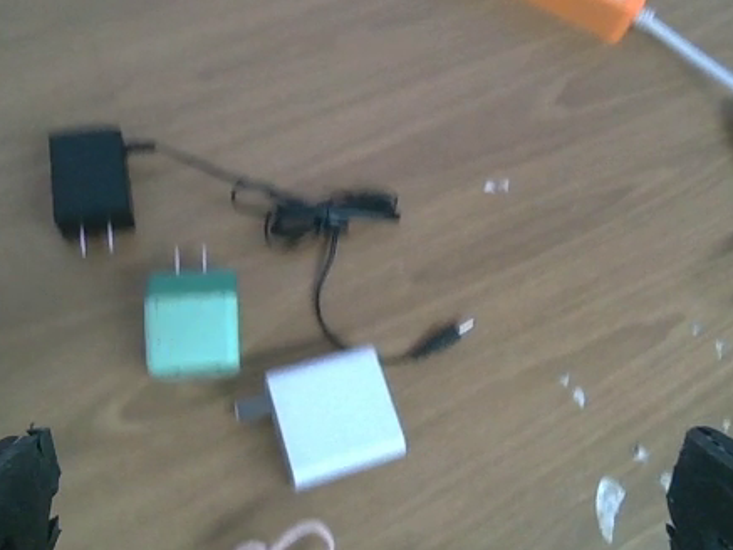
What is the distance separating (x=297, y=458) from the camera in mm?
276

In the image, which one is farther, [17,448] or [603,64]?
[603,64]

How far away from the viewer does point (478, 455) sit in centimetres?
31.8

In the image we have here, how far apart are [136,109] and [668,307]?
31.4 centimetres

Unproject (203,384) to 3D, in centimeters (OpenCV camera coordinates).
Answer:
(-7.6, 5.1, 30.9)

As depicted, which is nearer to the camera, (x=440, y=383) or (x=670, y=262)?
(x=440, y=383)

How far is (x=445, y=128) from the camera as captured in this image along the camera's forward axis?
0.39 metres

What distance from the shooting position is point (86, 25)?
37.3 cm

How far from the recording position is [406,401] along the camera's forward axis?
0.32m

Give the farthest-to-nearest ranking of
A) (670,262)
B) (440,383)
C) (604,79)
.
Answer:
(604,79)
(670,262)
(440,383)

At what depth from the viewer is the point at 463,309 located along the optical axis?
0.34 meters

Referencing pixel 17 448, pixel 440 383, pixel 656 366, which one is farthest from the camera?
pixel 656 366

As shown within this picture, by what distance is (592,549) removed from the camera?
0.31m

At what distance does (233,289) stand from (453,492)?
0.452 ft

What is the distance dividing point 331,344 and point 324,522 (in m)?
0.08

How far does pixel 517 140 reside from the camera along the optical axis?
1.289 ft

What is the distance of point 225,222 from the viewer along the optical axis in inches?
13.43

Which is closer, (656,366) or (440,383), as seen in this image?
(440,383)

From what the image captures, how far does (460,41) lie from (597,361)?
215mm

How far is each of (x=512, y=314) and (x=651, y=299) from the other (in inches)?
3.28

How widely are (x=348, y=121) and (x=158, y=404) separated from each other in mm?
186

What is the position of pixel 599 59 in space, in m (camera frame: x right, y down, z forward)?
(0.154, -0.143, 0.430)

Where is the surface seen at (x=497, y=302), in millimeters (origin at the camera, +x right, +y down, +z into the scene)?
(69, 14, 350)
